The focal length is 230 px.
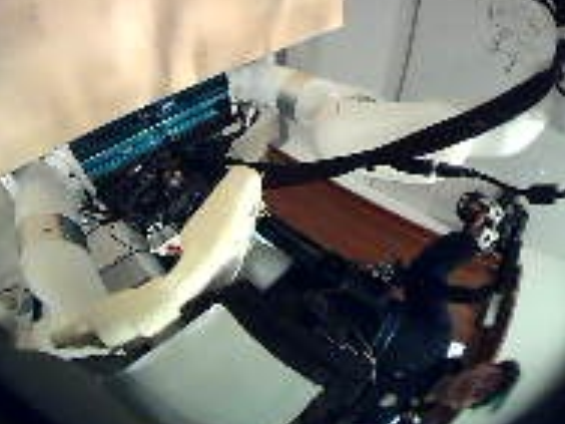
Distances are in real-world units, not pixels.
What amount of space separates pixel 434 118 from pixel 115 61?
0.42 metres

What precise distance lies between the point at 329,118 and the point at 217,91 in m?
0.25

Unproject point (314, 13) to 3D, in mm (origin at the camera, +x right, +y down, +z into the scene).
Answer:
(83, -459, 399)

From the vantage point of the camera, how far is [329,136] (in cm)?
31.2

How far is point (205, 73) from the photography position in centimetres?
31.7

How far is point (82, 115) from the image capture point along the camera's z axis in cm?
22.6

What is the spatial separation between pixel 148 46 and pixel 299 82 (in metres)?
0.26

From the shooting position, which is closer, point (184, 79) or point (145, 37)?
point (145, 37)

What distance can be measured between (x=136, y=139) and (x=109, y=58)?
0.572 feet

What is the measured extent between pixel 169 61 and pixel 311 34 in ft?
1.27

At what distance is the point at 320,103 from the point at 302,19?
0.884ft

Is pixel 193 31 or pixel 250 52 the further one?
pixel 250 52

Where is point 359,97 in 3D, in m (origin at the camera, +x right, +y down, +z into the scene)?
(0.122, -0.164, 0.313)

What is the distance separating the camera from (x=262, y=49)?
368mm

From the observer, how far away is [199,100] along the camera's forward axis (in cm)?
39.6

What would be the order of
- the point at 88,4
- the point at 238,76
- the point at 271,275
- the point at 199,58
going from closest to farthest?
the point at 88,4
the point at 199,58
the point at 238,76
the point at 271,275

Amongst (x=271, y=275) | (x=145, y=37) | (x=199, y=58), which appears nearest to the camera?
(x=145, y=37)

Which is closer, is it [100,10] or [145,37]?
[100,10]

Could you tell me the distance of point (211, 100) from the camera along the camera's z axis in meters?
0.41

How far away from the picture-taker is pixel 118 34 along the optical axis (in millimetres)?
181

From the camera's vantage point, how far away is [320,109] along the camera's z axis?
0.32 m

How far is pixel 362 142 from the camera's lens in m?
0.29

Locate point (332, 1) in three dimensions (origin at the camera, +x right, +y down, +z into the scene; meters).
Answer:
(0.145, -0.534, 0.416)
